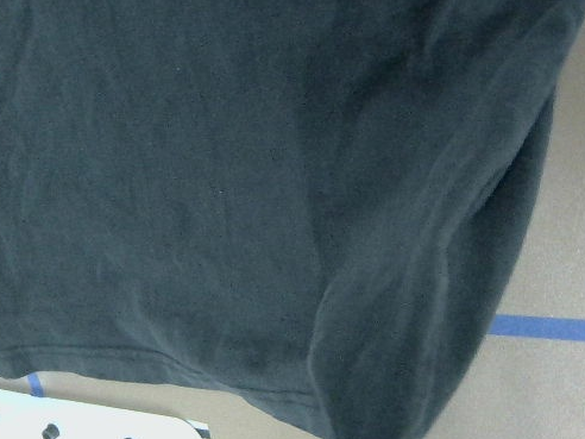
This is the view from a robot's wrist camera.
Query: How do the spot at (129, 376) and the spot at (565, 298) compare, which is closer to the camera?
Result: The spot at (565, 298).
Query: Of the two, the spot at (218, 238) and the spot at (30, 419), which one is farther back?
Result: The spot at (30, 419).
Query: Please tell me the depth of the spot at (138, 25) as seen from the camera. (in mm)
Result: 237 millimetres.
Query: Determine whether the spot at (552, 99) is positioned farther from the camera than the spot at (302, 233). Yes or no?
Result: No.
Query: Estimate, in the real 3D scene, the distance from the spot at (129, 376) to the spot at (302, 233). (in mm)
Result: 151 millimetres.
